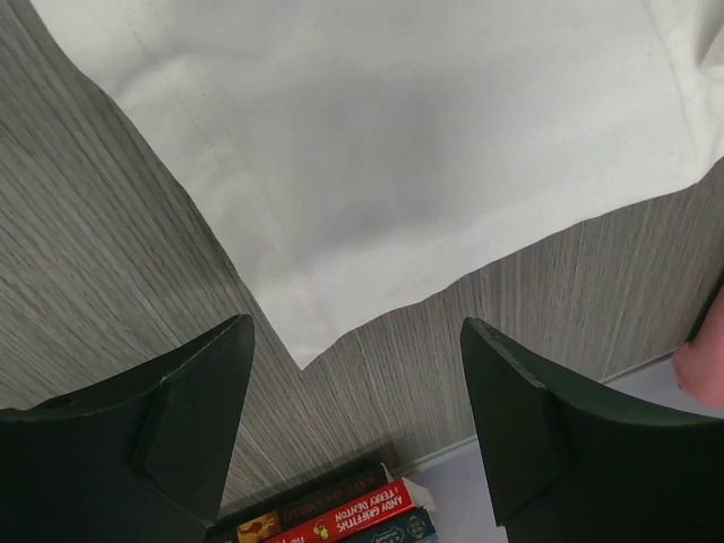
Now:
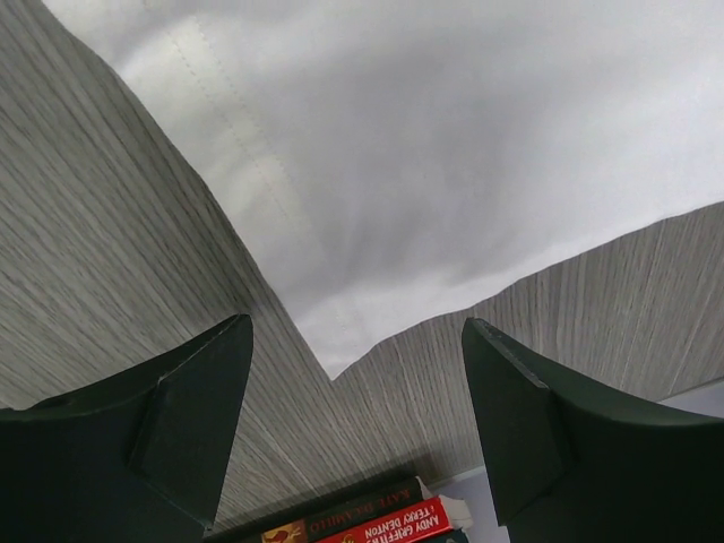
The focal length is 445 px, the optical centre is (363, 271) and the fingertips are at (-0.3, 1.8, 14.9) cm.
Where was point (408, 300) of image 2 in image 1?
[367, 295]
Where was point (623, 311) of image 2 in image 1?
[557, 302]
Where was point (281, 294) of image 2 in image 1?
[255, 292]
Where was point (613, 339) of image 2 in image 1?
[550, 329]
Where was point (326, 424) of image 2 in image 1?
[296, 415]
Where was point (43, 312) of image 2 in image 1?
[36, 314]
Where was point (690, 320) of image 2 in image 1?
[614, 310]
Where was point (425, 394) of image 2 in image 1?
[387, 383]
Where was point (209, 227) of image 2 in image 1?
[191, 233]
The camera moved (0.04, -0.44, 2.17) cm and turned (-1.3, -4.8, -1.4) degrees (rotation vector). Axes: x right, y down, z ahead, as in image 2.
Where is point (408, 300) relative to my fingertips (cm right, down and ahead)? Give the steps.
Same point in image 1: (367, 295)
Lens distortion: small
Without the rotation = (367, 295) rotated by (1.3, 4.8, 1.4) degrees = (404, 286)
Disparity in y = 286 - 300 = -14 px
Pixels from centre = 286 - 271 = 15 px
Depth = (focal length * move down - pixels from centre * move ahead) / disparity = (445 * (-0.44) - 15 * 2.17) / (-14) = (-195.8 - 32.55) / (-14) = -228.35 / (-14) = 16.3 cm
Right of the camera = (x - centre x) * depth / focal length = (408 - 363) * 16.3 / 445 = 1.6 cm
Down from the camera = (y - centre y) * depth / focal length = (300 - 271) * 16.3 / 445 = 1.1 cm
From the fingertips = (right, down, depth) - fingertips = (1.6, 1.1, 16.3) - (-0.3, 1.8, 14.9) = (1.9, -0.7, 1.4) cm
Between the fingers? maybe
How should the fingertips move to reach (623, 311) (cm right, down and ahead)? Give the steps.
Same point in image 1: (557, 302)
Lens distortion: small, but the point shifts too little to triangulate reliably
Estimated depth: about 20.9 cm
Right of the camera: about 12.4 cm
Down from the camera: about 1.9 cm
From the fingertips = (right, down, depth) - fingertips = (12.4, 1.9, 20.9) - (-0.3, 1.8, 14.9) = (12.7, 0.1, 6.0) cm
Between the fingers? no
